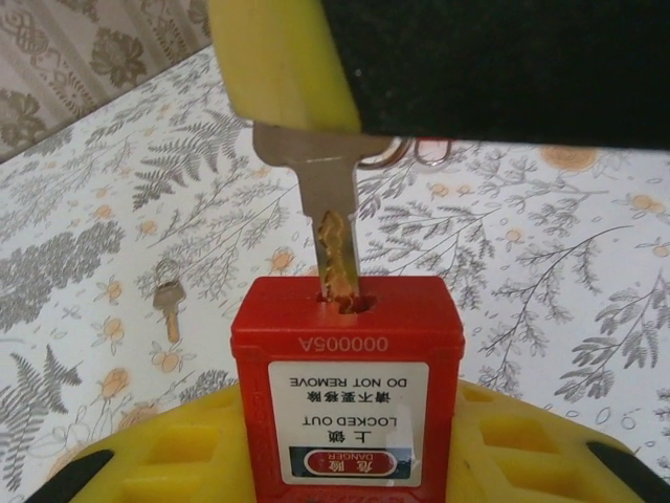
[request] Next, the distance between pixel x=322, y=205 and pixel x=611, y=351. [inches] Round it. Say it as you would aloud.
[reply] nine inches
[request] Next, the distance between pixel x=540, y=453 and pixel x=140, y=232. [inches] Round it. Say it as you would aloud.
[reply] fourteen inches
[request] Next, the distance between pixel x=367, y=434 and pixel x=649, y=428. [inches] Round it. Say it as you would aloud.
[reply] eight inches
[request] Which is farther out, pixel x=322, y=205 or pixel x=140, y=232?
[reply] pixel x=140, y=232
[request] So which is further, pixel x=611, y=351 or pixel x=317, y=408?
[reply] pixel x=611, y=351
[request] Which of pixel x=367, y=434 and pixel x=649, y=428 is the camera farther from?
[reply] pixel x=649, y=428
